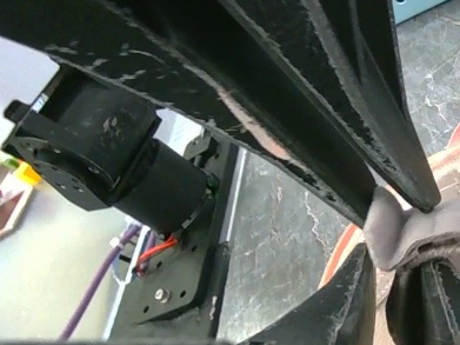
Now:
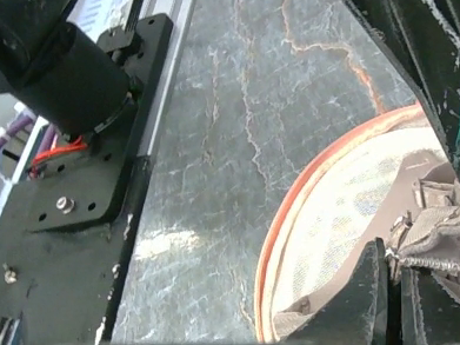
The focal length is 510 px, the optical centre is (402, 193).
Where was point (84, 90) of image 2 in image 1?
[169, 193]
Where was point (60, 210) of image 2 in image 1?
[159, 300]
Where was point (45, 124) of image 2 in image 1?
[147, 228]
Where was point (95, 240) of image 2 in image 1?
[188, 324]
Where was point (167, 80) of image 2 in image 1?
[240, 173]
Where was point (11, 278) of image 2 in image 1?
out of view
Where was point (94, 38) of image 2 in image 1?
[180, 148]
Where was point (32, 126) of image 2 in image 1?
[140, 231]
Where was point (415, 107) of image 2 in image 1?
[444, 153]
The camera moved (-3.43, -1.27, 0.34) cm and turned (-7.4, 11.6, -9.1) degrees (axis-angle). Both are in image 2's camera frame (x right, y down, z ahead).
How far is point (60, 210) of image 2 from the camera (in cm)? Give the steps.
In image 1: (159, 300)
Lens distortion: small
With the camera's turn undone = (159, 300) rotated by (7.4, -11.6, 9.1) degrees = (11, 189)
Disparity in x = 11 - 60 = -49 px
Pixels from centre = 11 - 402 = -391 px
Depth = (focal length * move right - pixels from centre * move ahead) / disparity = (510 * (-3.43) - (-391) * 0.34) / (-49) = (-1749.3 - (-132.94)) / (-49) = -1616.36 / (-49) = 33.0 cm
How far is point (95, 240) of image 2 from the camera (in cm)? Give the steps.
In image 1: (188, 324)
Lens distortion: small
With the camera's turn undone = (188, 324) rotated by (7.4, -11.6, 9.1) degrees = (45, 220)
Disparity in x = 45 - 95 = -50 px
Pixels from centre = 45 - 402 = -357 px
Depth = (focal length * move right - pixels from centre * move ahead) / disparity = (510 * (-3.43) - (-357) * 0.34) / (-50) = (-1749.3 - (-121.38)) / (-50) = -1627.92 / (-50) = 32.6 cm
